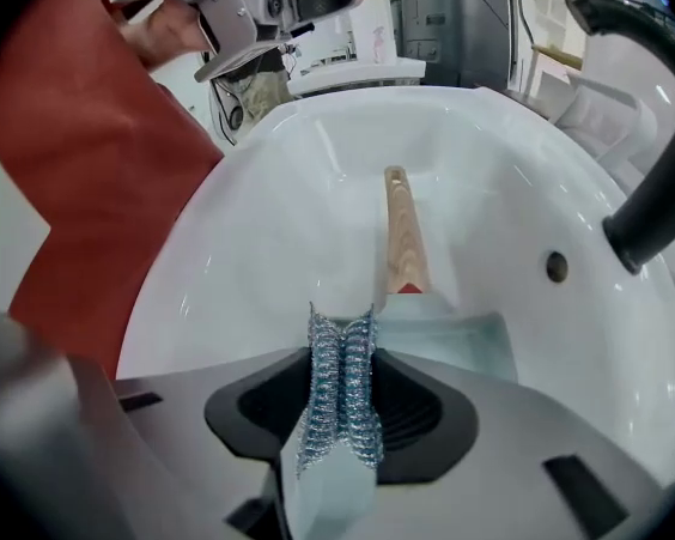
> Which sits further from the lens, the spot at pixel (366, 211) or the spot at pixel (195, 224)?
Measured from the camera, the farther of the spot at pixel (195, 224) and the spot at pixel (366, 211) is the spot at pixel (366, 211).
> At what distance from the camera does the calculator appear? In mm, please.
I'd need a view that shows the calculator, and this one doesn't.
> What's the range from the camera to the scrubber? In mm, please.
The depth of the scrubber is 80mm.
